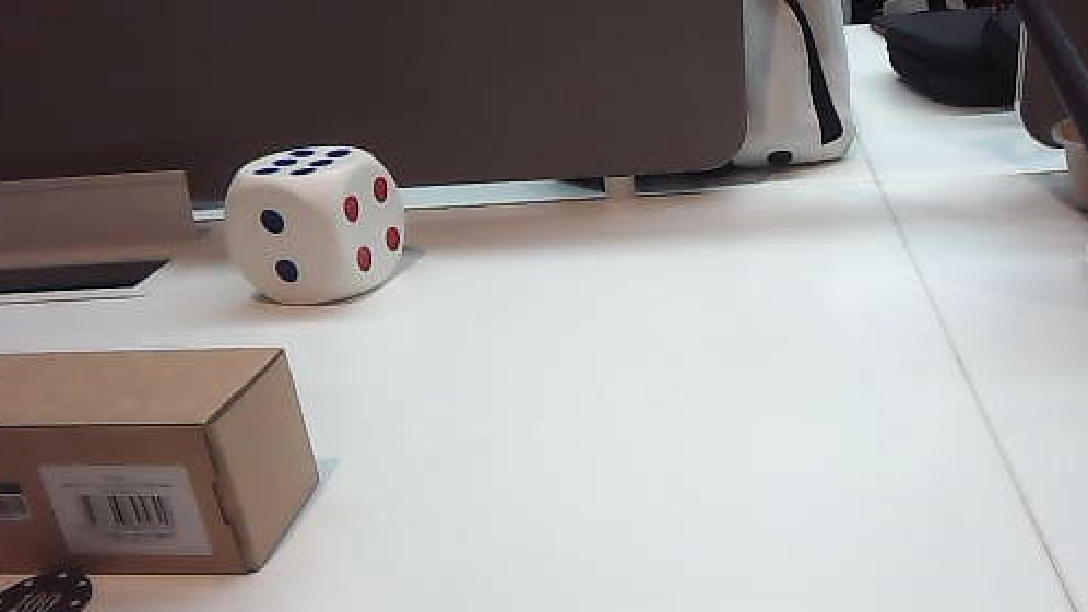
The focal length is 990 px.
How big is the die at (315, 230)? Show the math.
Actual span ≈ 10.8 cm
Opposite edges: (306, 146), (324, 305)
Apparent span = sqrt((324 - 306)^2 + (305 - 146)^2) = 160 px
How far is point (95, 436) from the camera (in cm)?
36.6
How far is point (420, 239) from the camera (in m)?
0.727
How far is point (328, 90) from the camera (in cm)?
74.9
